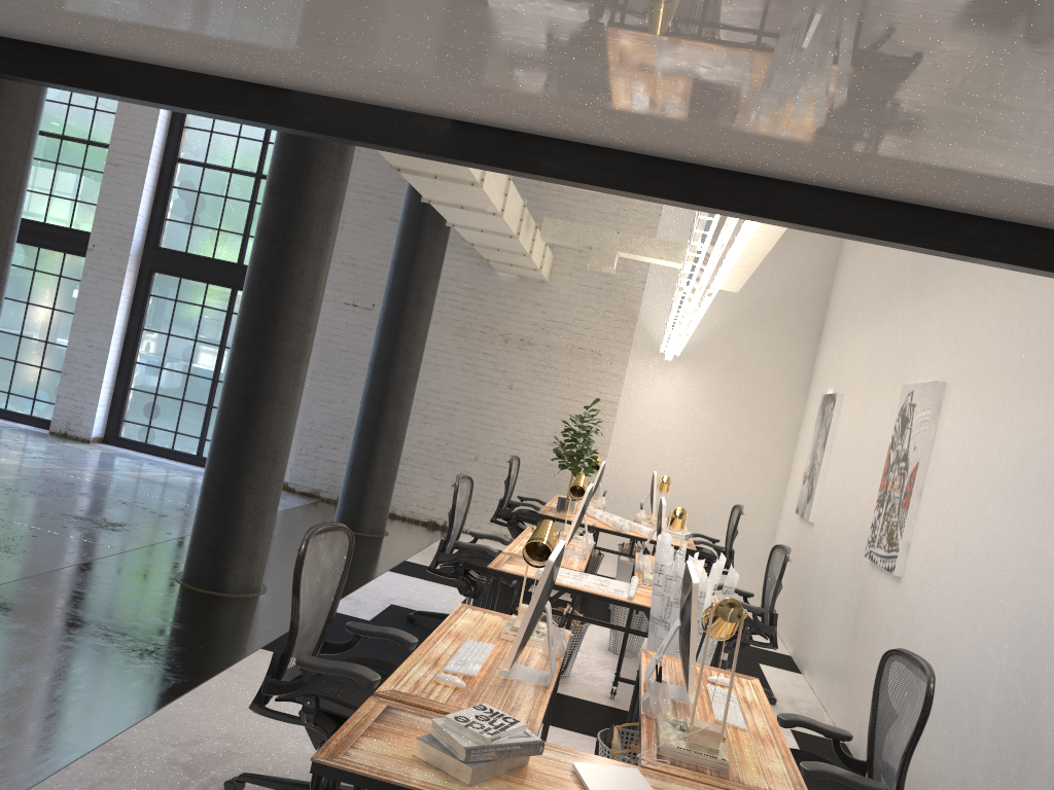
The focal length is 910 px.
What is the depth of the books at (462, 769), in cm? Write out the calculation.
Opposite edges: (416, 739), (526, 764)
Actual span ≈ 31.0 cm
Span in the image = sqrt((526 - 416)^2 + (764 - 739)^2) = 113 px
Distance from the camera = focal length * actual span / span in the image = 910 * 31.0 / 113 = 249.6 cm
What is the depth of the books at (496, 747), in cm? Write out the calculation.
Opposite edges: (430, 734), (543, 749)
Actual span ≈ 31.3 cm
Span in the image = sqrt((543 - 430)^2 + (749 - 734)^2) = 114 px
Distance from the camera = focal length * actual span / span in the image = 910 * 31.3 / 114 = 249.9 cm
